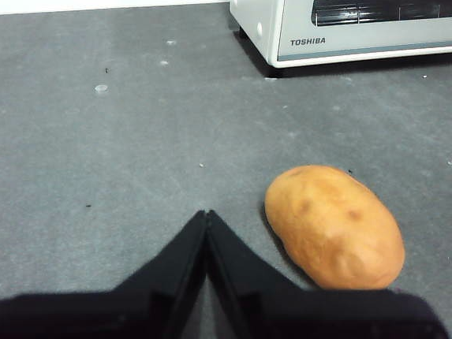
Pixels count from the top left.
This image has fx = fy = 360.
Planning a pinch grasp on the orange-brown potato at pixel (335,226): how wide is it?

64 mm

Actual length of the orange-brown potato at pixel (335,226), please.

90 mm

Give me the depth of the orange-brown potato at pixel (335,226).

195 mm

